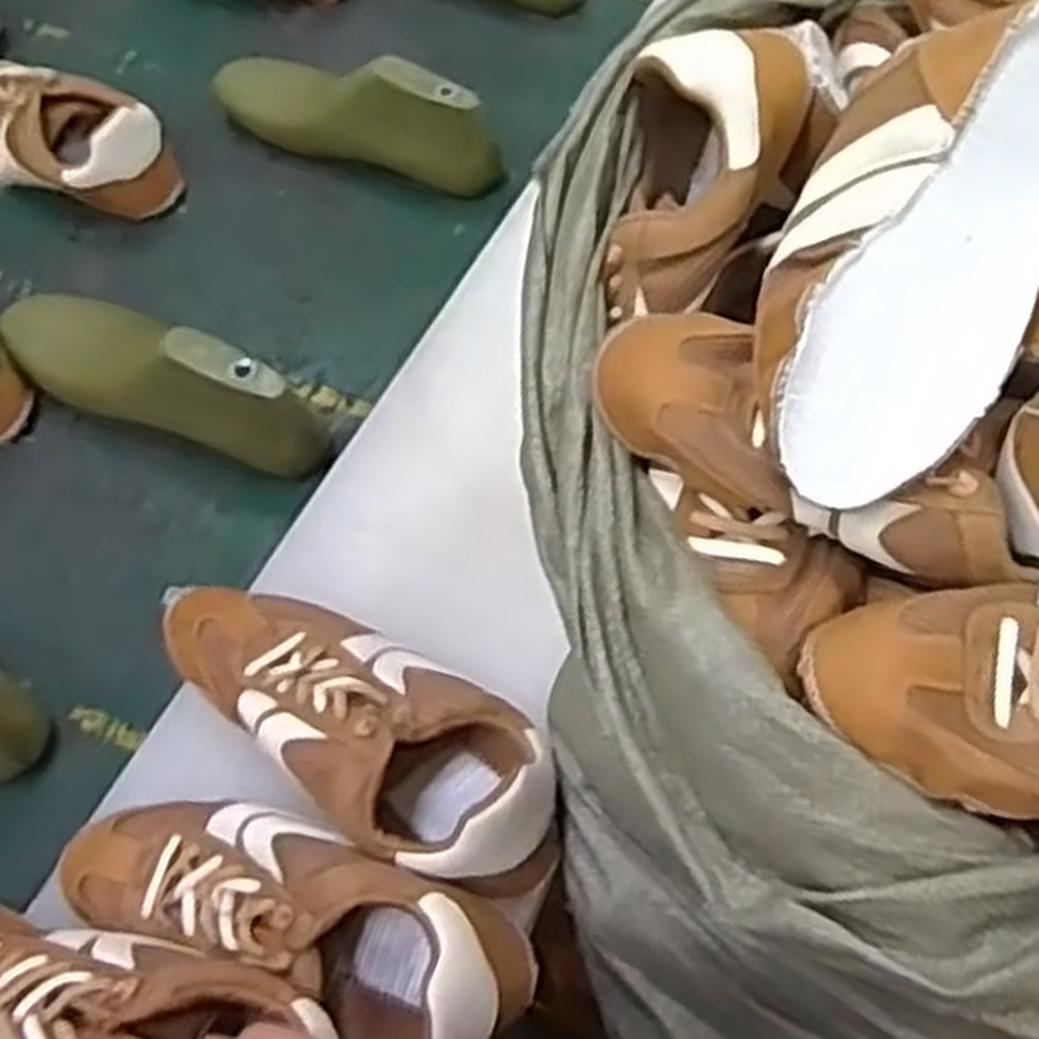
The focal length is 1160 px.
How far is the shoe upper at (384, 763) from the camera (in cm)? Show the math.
Edges: (163, 642), (558, 846)
Real span ≈ 23.8 cm
Apparent span = √((558 − 163)² + (846 − 642)²) = 445 px
Distance = focal length × real span ÷ apparent span = 1160 × 23.8 ÷ 445 = 62.0 cm
